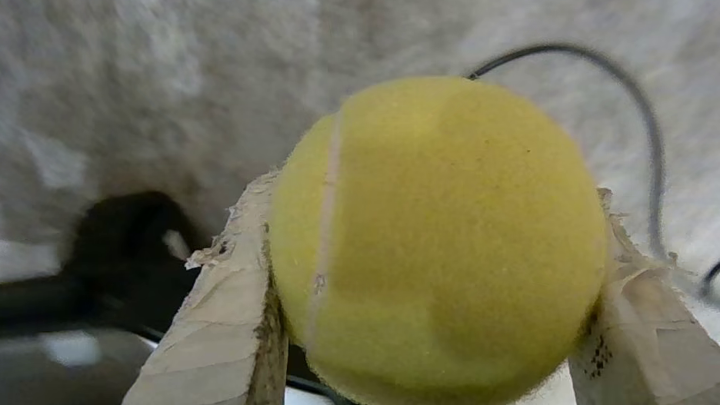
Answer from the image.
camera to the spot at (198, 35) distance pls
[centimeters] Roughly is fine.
Around 47 centimeters
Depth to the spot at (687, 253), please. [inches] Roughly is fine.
Around 21 inches
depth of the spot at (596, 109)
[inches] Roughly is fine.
Around 18 inches
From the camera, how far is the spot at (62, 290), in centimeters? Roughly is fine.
Around 36 centimeters
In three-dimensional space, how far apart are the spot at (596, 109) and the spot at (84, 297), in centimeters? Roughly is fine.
Around 46 centimeters
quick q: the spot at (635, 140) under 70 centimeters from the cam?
Yes
